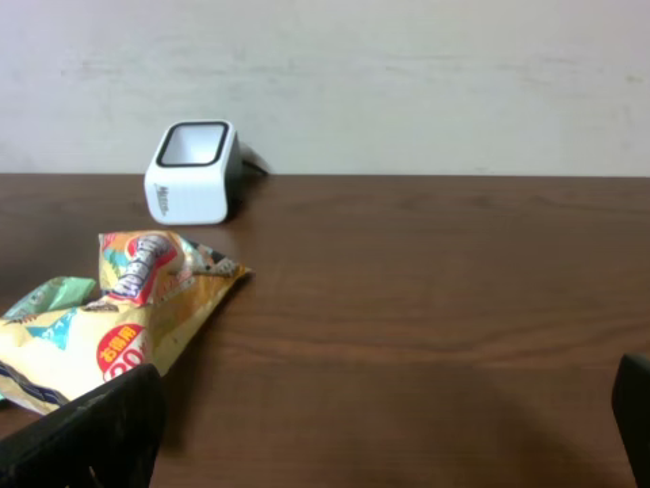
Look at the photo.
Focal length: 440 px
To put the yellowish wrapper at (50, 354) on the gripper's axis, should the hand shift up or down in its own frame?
Down
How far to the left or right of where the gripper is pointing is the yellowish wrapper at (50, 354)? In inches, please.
Left: 6.8 in
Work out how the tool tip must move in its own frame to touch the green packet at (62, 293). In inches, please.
Left: 10.3 in, down: 4.5 in and forward: 9.1 in
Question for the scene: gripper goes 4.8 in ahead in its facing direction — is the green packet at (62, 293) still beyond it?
Yes
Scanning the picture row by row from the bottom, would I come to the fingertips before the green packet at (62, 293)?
Yes
